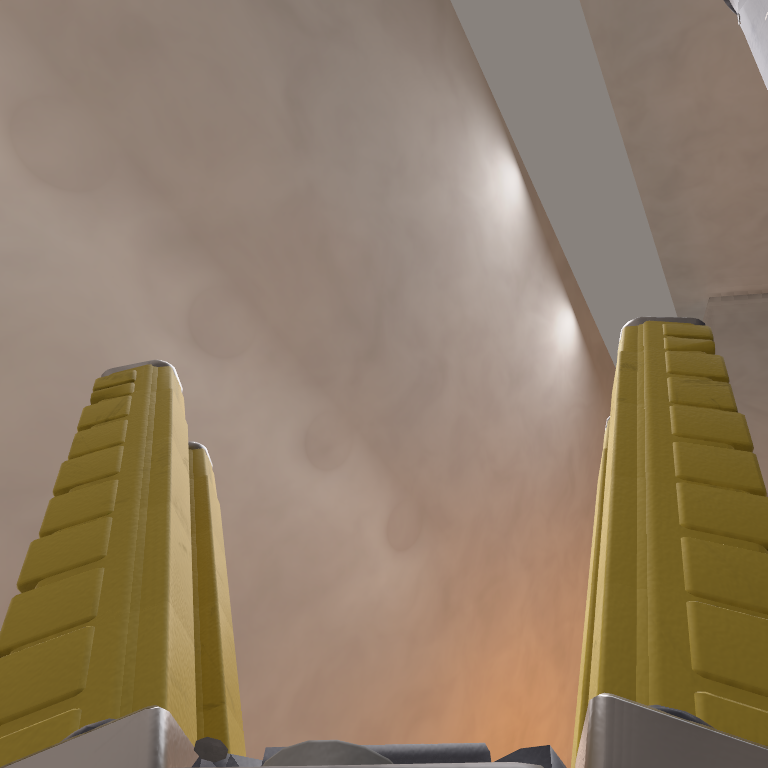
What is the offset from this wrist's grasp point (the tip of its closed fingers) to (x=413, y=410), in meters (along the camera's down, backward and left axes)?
(0.123, -2.220, -0.139)

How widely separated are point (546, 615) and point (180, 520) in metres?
3.843

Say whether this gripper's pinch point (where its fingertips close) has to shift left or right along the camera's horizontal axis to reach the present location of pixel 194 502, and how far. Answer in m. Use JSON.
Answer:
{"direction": "left", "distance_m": 0.055}

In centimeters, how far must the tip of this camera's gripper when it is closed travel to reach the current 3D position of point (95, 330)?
153.4

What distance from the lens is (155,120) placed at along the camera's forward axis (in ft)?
4.938

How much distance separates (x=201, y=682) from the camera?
9.1 centimetres

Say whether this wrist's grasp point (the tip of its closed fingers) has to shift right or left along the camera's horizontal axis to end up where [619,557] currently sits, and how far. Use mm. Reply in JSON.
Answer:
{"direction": "right", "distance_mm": 30}

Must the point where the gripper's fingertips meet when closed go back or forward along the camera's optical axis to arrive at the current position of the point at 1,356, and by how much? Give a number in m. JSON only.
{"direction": "forward", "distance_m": 1.126}

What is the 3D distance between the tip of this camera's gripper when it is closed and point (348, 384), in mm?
1939

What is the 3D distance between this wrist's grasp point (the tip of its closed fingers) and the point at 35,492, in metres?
1.555

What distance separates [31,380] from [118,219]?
0.522 m

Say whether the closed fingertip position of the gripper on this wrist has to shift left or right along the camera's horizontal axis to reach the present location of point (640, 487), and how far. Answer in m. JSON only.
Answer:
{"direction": "right", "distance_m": 0.038}

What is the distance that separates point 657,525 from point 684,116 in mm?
5737

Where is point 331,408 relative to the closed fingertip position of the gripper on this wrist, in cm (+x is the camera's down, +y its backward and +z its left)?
(9.6, -187.6, 22.1)

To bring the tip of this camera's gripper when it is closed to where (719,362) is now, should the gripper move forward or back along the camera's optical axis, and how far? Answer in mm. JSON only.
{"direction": "back", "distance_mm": 42}

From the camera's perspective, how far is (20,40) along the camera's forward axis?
4.169 ft

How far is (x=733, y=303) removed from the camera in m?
5.636

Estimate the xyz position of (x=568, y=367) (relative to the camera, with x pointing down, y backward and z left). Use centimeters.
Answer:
(-11.7, -345.6, -130.7)

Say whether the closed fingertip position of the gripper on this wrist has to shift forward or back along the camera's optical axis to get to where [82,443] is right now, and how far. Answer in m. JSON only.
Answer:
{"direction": "back", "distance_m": 0.041}

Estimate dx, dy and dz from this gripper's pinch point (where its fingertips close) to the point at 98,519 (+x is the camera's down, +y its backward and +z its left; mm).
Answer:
(19, 61, 54)
